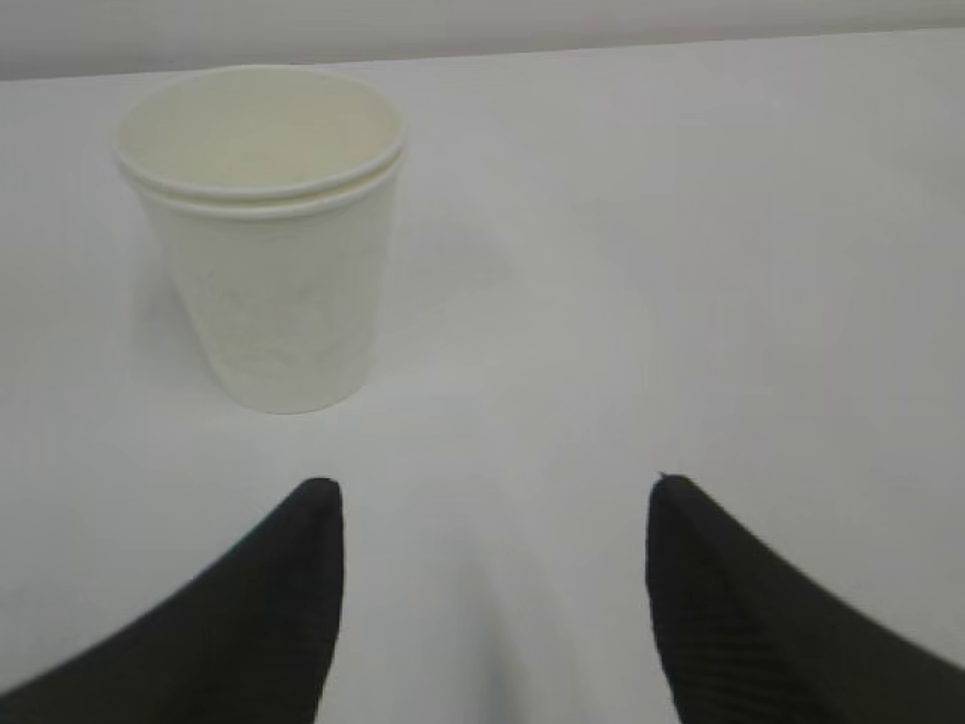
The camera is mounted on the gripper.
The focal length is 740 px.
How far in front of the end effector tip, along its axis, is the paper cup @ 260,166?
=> about 133 mm
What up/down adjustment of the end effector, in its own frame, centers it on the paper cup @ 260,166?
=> 39 mm up
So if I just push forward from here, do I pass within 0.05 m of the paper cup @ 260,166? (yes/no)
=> no
